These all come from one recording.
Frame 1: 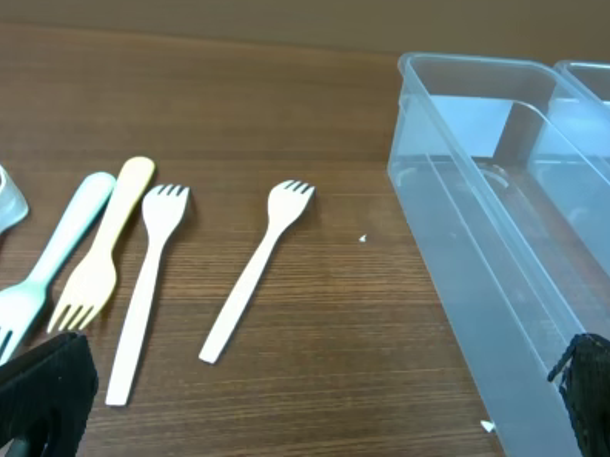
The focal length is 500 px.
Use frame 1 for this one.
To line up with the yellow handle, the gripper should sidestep left.
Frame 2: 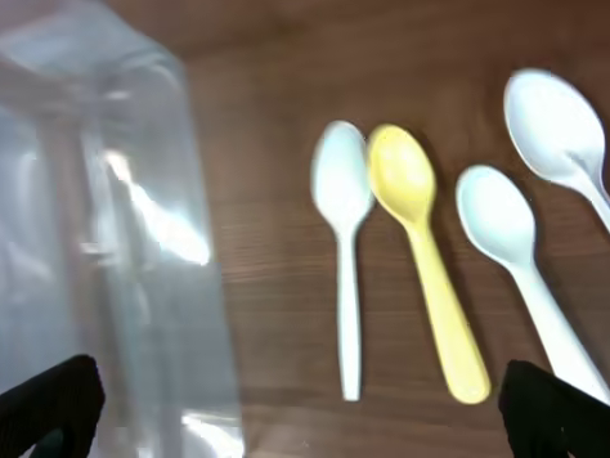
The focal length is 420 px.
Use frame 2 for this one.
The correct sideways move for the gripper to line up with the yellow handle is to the right.
